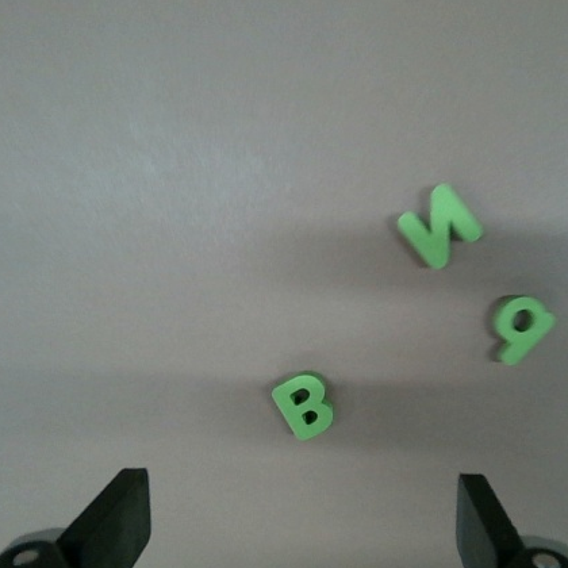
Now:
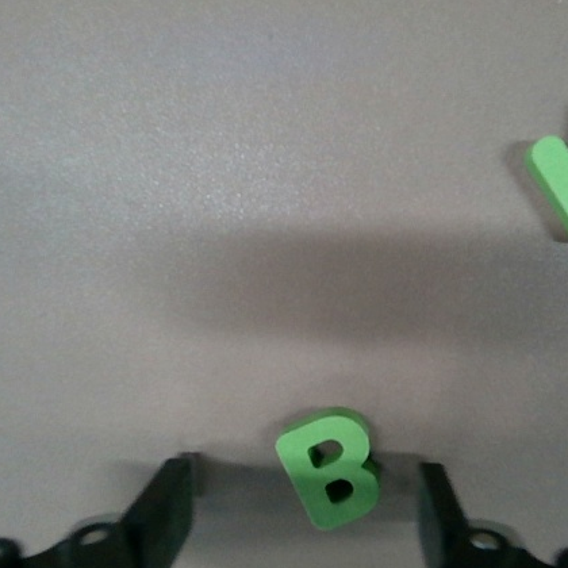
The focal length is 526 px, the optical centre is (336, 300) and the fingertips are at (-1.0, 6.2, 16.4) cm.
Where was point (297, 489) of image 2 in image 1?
[286, 418]
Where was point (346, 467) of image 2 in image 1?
[312, 403]
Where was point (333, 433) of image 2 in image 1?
[303, 385]
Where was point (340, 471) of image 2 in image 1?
[309, 406]
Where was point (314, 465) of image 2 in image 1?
[294, 404]
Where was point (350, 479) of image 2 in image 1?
[316, 410]
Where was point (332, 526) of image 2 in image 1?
[307, 437]
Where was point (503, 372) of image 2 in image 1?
[399, 344]
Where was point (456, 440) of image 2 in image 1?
[375, 384]
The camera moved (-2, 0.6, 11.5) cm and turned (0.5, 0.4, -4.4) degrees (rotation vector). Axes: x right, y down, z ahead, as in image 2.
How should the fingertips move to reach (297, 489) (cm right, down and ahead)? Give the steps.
Match in image 1: (286, 418)
Lens distortion: small
With the camera's turn undone = (286, 418) rotated by (-0.5, -0.4, 4.4) degrees = (273, 419)
Disparity in y = 419 - 489 = -70 px
Pixels from centre = 419 - 300 = 119 px
Depth = (focal length × move down - pixels from centre × move ahead) / disparity = (526 × 0.6 - 119 × 11.5) / (-70) = (315.6 - 1368.5) / (-70) = -1052.9 / (-70) = 15.0 cm
Right of the camera = (x - centre x) × depth / focal length = (297 - 336) × 15.0 / 526 = -1.1 cm
Down from the camera = (y - centre y) × depth / focal length = (489 - 300) × 15.0 / 526 = 5.4 cm
Offset = (right, down, depth) - fingertips = (-1.1, 5.4, 15.0) - (-1.0, 6.2, 16.4) = (-0.1, -0.8, -1.4) cm
Between the fingers? yes
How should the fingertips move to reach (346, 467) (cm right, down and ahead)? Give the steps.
Match in image 1: (312, 403)
Lens distortion: small
With the camera's turn undone = (312, 403) rotated by (-0.5, -0.4, 4.4) degrees = (300, 406)
Disparity in y = 406 - 467 = -61 px
Pixels from centre = 406 - 300 = 106 px
Depth = (focal length × move down - pixels from centre × move ahead) / disparity = (526 × 0.6 - 106 × 11.5) / (-61) = (315.6 - 1219) / (-61) = -903.4 / (-61) = 14.8 cm
Right of the camera = (x - centre x) × depth / focal length = (346 - 336) × 14.8 / 526 = 0.3 cm
Down from the camera = (y - centre y) × depth / focal length = (467 - 300) × 14.8 / 526 = 4.7 cm
Offset = (right, down, depth) - fingertips = (0.3, 4.7, 14.8) - (-1.0, 6.2, 16.4) = (1.3, -1.5, -1.6) cm
Between the fingers? maybe
